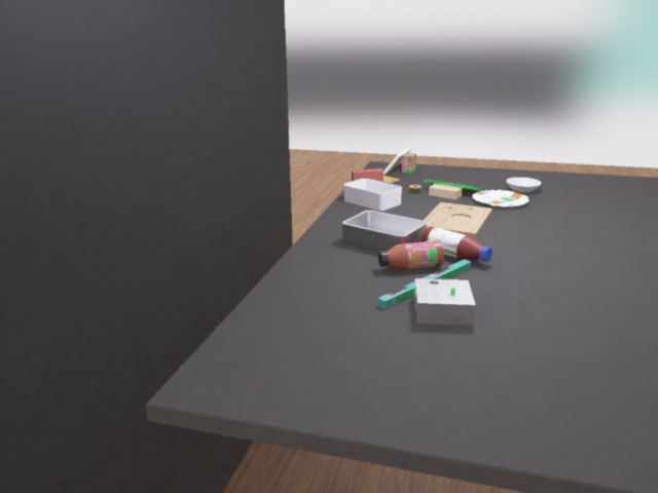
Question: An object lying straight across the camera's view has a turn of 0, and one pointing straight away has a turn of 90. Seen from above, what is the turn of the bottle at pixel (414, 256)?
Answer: 14°.

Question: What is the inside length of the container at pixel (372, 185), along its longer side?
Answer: 5 inches.

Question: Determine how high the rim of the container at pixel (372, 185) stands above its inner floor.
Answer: 2 inches.

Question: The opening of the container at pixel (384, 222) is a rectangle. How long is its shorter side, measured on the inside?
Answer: 4 inches.

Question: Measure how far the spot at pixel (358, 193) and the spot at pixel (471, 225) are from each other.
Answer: 13 inches.

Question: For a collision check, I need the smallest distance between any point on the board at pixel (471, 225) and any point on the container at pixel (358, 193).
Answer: 4 inches.

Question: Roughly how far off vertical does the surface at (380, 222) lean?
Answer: 0°.

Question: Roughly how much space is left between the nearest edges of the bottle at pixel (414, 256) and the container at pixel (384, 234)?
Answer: 1 inch.

